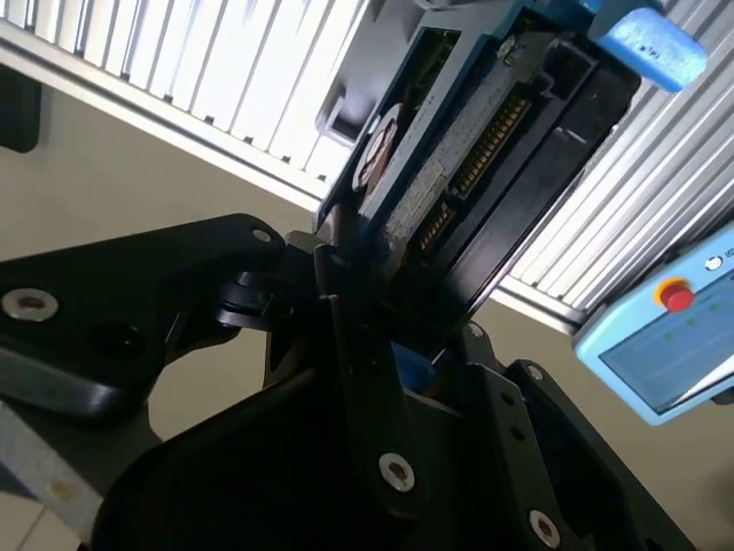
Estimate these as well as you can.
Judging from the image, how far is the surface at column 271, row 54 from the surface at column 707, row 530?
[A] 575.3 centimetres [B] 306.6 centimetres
[B] 306.6 centimetres
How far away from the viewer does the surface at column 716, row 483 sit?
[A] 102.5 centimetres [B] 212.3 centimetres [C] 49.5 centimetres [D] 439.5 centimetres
[B] 212.3 centimetres
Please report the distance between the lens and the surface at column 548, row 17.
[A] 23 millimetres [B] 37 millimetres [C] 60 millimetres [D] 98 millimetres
[D] 98 millimetres
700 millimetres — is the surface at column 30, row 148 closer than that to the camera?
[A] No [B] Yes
[A] No
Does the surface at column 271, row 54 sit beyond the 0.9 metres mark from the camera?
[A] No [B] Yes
[A] No
